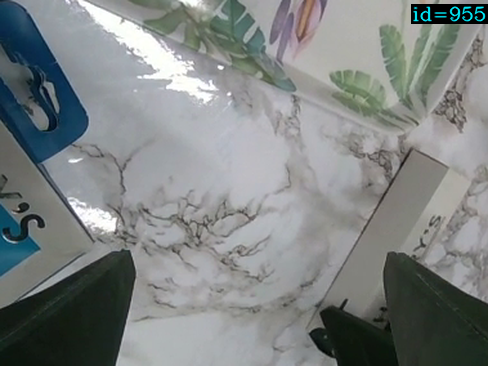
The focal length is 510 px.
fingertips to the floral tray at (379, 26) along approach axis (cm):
16.7
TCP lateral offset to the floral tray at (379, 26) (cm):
right by 6.1
